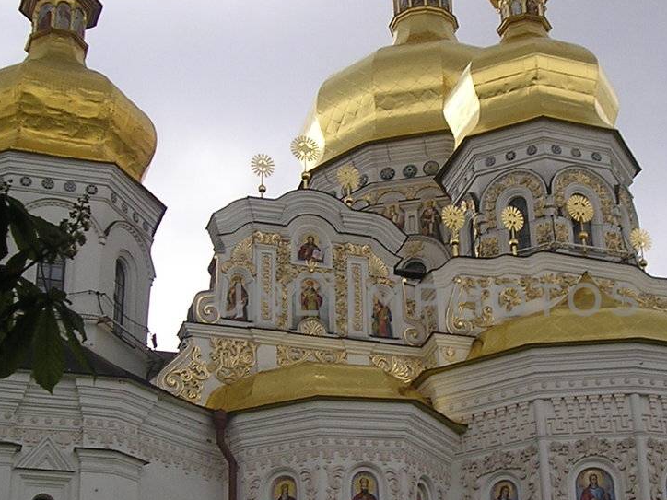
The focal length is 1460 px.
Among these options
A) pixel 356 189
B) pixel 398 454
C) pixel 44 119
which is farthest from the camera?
pixel 356 189

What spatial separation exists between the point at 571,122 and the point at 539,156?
3.13 ft

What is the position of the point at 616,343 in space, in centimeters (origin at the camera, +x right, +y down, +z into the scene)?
(428, 140, 2187)

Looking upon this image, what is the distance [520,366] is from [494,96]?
327 inches

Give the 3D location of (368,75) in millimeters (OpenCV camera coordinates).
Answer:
(840, -4097, 34466)

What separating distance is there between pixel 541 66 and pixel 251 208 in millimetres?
7293

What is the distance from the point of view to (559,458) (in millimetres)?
21425

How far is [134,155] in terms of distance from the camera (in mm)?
26704

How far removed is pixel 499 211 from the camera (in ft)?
90.0

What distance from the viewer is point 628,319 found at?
22492mm

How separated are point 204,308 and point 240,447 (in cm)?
321

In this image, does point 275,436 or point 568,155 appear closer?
point 275,436

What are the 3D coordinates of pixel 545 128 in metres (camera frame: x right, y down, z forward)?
(4.07, -2.33, 27.92)

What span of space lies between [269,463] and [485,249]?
24.4 ft

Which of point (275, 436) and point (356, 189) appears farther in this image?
point (356, 189)

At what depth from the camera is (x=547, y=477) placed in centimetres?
2127

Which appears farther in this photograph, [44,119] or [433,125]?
[433,125]

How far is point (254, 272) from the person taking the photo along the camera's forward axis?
80.3 feet

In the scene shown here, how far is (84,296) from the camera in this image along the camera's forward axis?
24.9m

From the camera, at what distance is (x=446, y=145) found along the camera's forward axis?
32650 millimetres

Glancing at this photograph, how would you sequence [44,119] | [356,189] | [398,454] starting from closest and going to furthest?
[398,454]
[44,119]
[356,189]

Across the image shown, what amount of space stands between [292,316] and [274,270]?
84cm

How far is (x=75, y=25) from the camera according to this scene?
28844mm
